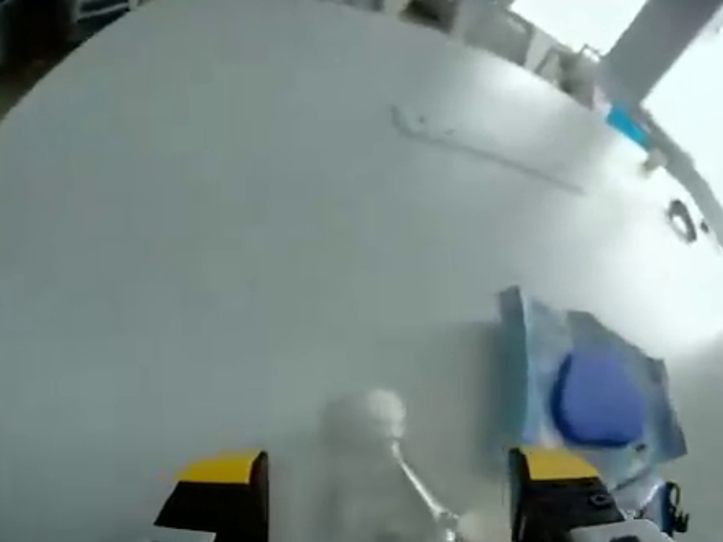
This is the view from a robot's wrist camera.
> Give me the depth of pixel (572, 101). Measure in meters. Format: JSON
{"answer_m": 0.836}
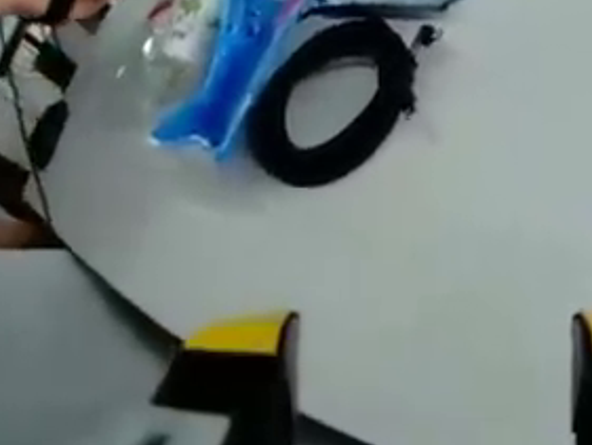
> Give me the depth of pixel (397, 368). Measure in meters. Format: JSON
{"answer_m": 0.185}
